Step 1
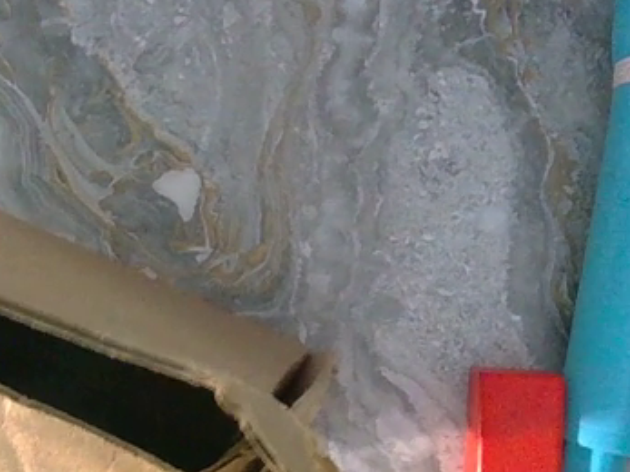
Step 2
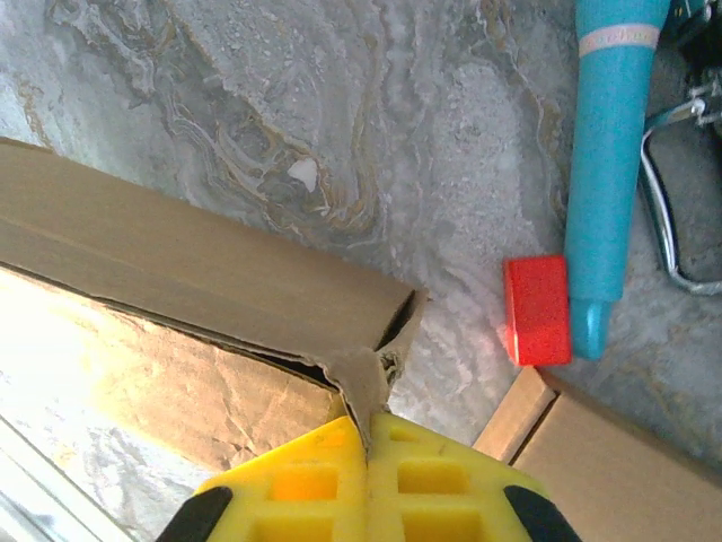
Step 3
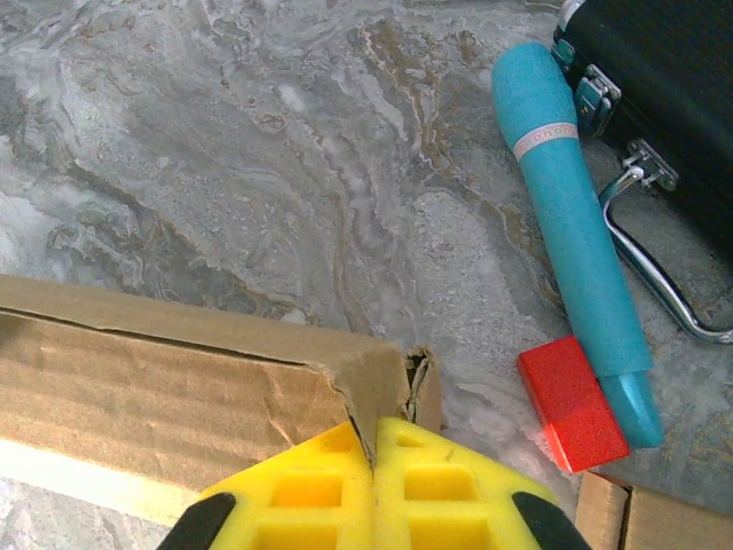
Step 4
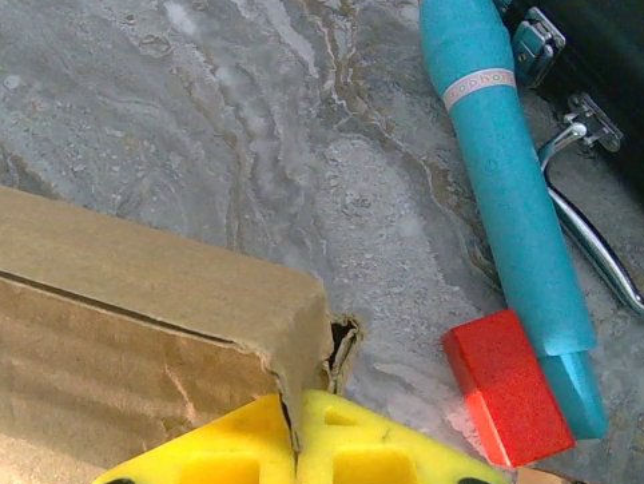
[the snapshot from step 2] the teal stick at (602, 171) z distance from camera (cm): 23.0
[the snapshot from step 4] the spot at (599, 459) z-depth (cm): 24.4
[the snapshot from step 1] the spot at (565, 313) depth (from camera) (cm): 27.8
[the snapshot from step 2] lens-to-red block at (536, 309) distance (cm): 24.2
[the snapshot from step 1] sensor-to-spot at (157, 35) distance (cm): 30.1
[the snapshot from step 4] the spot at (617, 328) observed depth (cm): 26.2
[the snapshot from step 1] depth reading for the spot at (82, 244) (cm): 29.4
